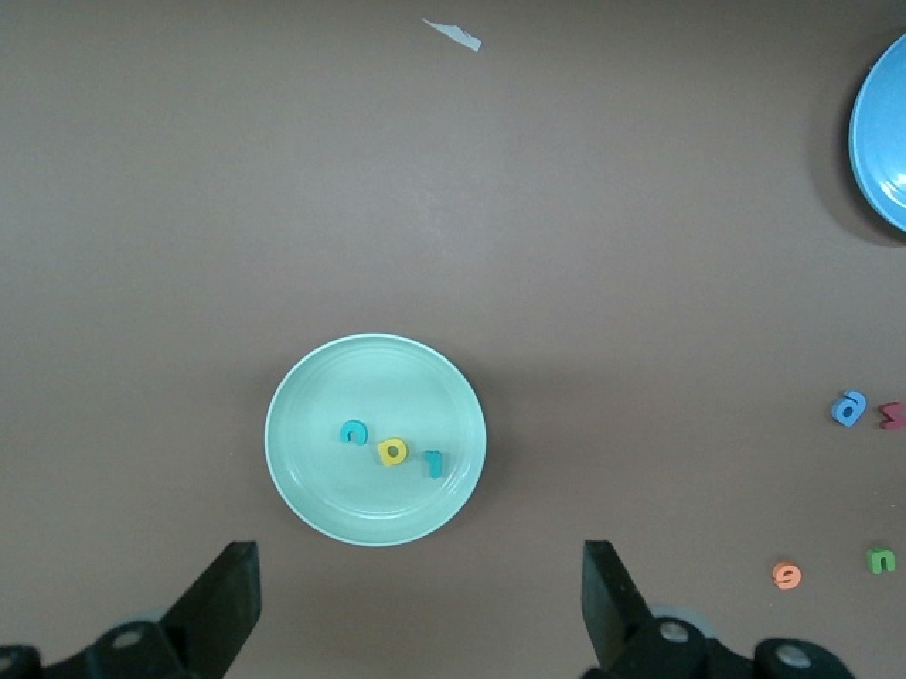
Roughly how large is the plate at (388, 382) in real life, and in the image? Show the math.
Real size ≈ 19.7 cm
Edges: (265, 439), (484, 439)
Size in the image = 484 - 265 = 219 px
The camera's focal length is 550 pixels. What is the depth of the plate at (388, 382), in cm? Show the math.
Distance from the camera = focal length × real size / size in the image = 550 × 19.7 / 219 = 49.5 cm
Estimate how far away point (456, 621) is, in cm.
54.4
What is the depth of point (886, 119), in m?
0.489
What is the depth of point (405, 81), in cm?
48.0
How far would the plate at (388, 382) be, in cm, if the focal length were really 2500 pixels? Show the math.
Distance from the camera = focal length × real size / size in the image = 2500 × 19.7 / 219 = 224.9 cm
